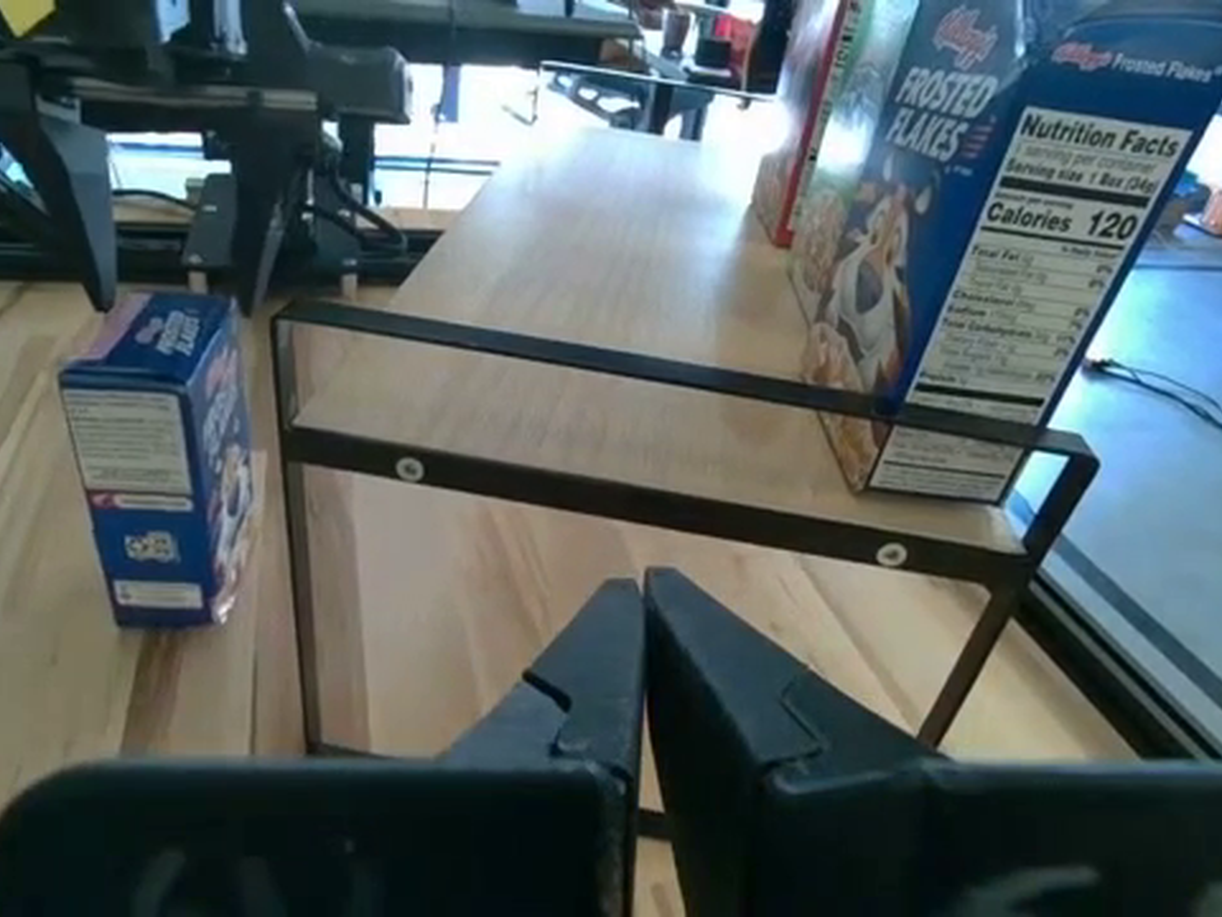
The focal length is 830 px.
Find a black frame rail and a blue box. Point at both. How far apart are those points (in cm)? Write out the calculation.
Black frame rail: at (334, 449), depth ≈ 22.1 cm
Blue box: at (154, 396), depth ≈ 27.8 cm
Gap in the image plane ≈ 8.0 cm
Depth gap = 27.8 − 22.1 = 5.7 cm
Straight-line distance = √(gap in the image plane² + depth gap²) = √(8.0² + 5.7²) = 9.8 cm
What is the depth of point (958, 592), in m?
0.426
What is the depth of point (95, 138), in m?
0.319
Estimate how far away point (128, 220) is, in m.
0.634
